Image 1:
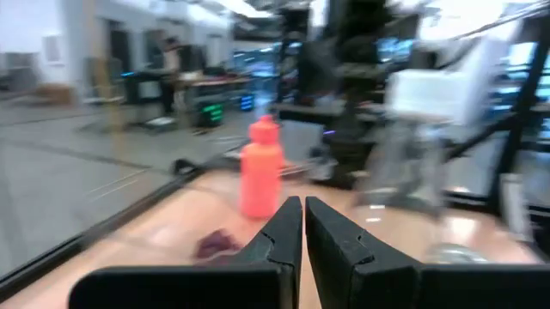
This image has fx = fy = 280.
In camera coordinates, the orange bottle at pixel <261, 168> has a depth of 521 millimeters.
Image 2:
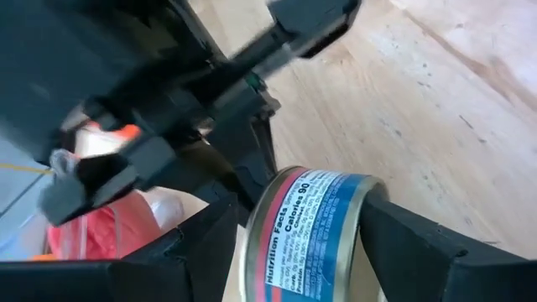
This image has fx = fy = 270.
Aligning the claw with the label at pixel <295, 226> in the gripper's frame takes 1 millimeter left and 5 millimeters down.
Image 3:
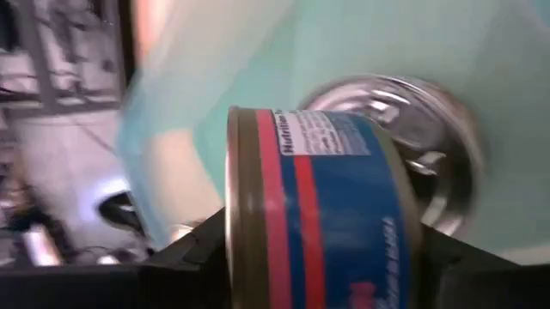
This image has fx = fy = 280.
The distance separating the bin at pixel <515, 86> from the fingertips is 96 millimeters.
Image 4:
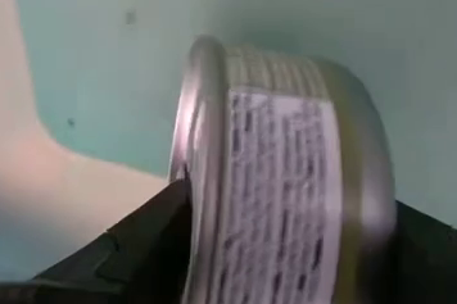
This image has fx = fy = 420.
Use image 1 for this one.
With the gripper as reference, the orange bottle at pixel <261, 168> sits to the left.
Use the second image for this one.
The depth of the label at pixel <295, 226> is 101 millimeters.
